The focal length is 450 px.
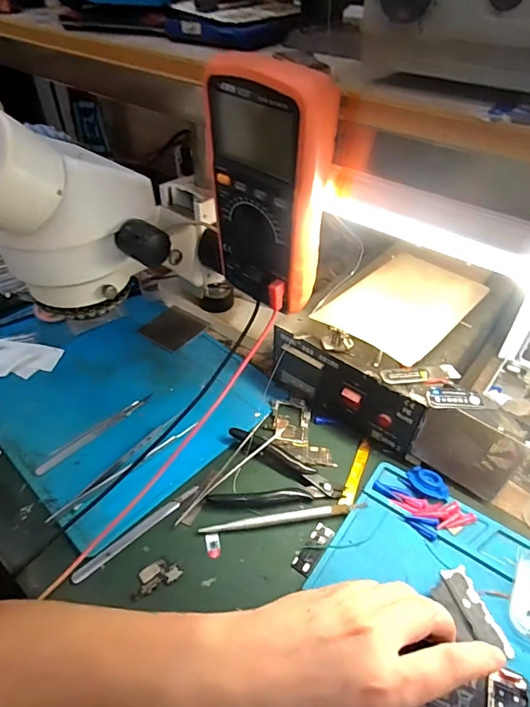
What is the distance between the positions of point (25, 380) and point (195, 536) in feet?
0.880

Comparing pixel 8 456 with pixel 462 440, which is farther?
pixel 8 456

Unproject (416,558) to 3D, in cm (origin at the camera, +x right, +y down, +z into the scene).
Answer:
(12.2, 16.5, 36.1)

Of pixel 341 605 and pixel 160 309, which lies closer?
pixel 341 605

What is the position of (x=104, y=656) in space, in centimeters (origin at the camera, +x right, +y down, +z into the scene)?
(-9.3, 17.4, 25.8)

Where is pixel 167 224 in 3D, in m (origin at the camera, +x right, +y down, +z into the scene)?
(-0.104, -0.137, 0.475)

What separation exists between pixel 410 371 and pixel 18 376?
1.364 feet

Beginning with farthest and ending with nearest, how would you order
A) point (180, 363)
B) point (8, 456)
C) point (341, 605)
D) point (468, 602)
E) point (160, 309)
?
point (160, 309) → point (180, 363) → point (8, 456) → point (468, 602) → point (341, 605)

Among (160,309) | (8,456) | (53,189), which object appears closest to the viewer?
(53,189)

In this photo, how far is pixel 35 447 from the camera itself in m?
0.432

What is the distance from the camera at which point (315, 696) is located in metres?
0.233

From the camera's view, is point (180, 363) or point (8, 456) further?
point (180, 363)

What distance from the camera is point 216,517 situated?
1.263 ft

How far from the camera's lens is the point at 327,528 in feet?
1.247

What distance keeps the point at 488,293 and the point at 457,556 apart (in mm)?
256

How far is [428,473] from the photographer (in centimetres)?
40.7

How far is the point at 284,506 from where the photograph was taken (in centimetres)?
39.4

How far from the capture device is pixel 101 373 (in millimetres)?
500

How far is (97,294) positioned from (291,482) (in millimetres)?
238

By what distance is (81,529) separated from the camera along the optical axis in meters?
0.374

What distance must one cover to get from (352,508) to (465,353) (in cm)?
18.1

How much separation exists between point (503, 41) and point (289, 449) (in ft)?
1.113

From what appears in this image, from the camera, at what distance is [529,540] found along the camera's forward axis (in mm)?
370
